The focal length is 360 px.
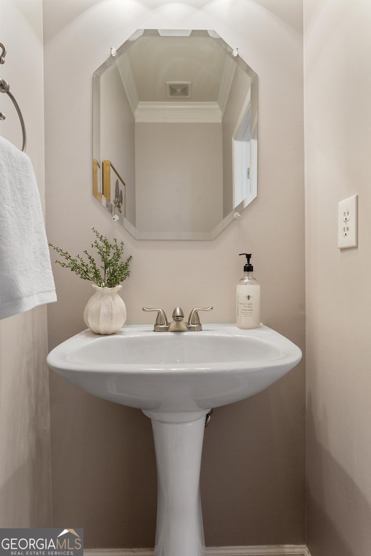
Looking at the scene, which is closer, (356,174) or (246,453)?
(356,174)

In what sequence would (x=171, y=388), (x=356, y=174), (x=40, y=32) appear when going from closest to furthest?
(x=171, y=388), (x=356, y=174), (x=40, y=32)

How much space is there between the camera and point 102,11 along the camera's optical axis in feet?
3.87

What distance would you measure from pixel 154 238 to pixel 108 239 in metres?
0.15

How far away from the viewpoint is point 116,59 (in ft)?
3.90

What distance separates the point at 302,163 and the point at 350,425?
81 cm

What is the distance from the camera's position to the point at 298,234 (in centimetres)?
121

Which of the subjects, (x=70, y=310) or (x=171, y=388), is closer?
(x=171, y=388)

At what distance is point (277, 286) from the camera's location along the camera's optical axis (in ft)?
3.95

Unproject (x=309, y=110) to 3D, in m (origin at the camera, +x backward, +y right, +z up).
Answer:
(-1.15, 0.40, 0.53)

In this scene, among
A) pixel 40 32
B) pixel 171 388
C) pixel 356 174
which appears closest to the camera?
pixel 171 388

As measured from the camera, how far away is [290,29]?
1.20 meters

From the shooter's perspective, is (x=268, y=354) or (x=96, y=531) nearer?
(x=268, y=354)

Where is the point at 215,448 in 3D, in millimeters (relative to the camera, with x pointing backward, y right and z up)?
(-1208, 101, -568)

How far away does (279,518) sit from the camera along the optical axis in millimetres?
1211

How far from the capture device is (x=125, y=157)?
120 centimetres

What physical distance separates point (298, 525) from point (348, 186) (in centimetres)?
110

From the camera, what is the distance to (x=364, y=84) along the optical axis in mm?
816

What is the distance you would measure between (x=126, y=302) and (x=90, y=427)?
1.41ft

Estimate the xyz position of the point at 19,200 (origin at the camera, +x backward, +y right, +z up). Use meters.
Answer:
(-0.77, -0.35, 0.17)

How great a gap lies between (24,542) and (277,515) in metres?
0.79

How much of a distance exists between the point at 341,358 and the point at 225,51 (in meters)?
1.02

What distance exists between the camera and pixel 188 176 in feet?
3.96
